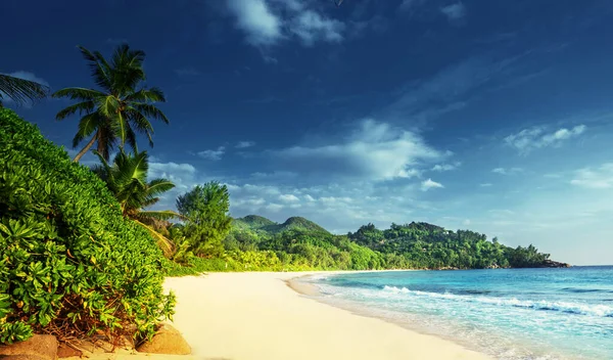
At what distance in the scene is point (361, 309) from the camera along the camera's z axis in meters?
13.2

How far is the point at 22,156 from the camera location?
180 inches

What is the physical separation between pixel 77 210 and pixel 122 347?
2.22 m

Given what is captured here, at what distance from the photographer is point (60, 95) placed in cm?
1931

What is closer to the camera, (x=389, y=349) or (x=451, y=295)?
(x=389, y=349)

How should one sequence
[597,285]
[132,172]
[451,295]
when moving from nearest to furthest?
[132,172] → [451,295] → [597,285]

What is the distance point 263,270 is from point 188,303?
150 feet

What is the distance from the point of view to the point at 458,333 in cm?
883

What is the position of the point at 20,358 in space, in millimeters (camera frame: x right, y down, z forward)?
(-2740, 1711, 3150)

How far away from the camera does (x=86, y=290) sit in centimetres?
391

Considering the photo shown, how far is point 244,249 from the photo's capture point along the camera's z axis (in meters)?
77.8

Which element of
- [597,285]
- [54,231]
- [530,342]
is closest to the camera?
[54,231]

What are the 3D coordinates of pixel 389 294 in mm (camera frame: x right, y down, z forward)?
(5690, 7785, 22438)

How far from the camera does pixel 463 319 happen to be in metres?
11.4

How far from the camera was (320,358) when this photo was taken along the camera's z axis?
19.0 ft

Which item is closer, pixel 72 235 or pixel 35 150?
pixel 72 235

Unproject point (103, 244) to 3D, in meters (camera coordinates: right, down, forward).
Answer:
(-2.62, 0.84, 4.24)

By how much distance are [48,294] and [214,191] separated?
140 ft

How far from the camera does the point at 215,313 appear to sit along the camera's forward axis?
958 cm

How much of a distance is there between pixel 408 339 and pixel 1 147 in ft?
27.8

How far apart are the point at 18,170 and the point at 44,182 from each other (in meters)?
0.37

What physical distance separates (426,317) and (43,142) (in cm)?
1211
